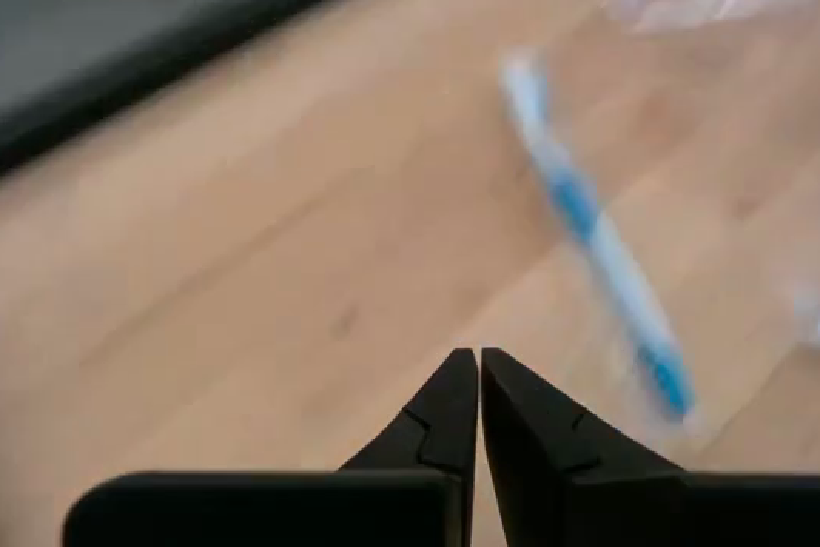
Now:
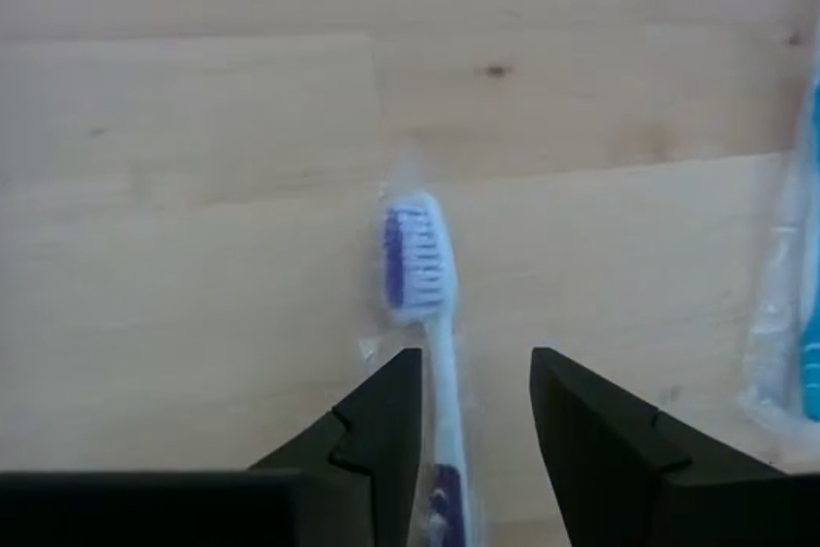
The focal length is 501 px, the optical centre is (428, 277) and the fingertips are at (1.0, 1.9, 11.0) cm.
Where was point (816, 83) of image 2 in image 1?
[550, 189]
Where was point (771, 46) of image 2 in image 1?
[502, 189]
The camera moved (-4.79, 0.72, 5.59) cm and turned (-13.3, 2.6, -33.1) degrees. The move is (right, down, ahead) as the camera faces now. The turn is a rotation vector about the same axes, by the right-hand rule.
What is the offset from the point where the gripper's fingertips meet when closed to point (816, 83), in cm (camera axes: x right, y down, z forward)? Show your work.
In image 1: (550, 189)
Lens distortion: small
Without the rotation = (550, 189) rotated by (13.3, -2.6, 33.1) degrees = (596, 151)
Parallax in x = 596 - 816 = -220 px
Pixels from centre = 596 - 428 = 168 px
Depth = (focal length × move right - pixels from centre × move ahead) / parallax = (501 × (-4.79) - 168 × 5.59) / (-220) = (-2399.79 - 939.12) / (-220) = -3338.91 / (-220) = 15.2 cm
Right of the camera ≈ 12.0 cm
Down from the camera ≈ -6.0 cm
Offset = (right, down, depth) - fingertips = (12.0, -6.0, 15.2) - (1.0, 1.9, 11.0) = (11.0, -7.9, 4.2) cm
Between the fingers? no
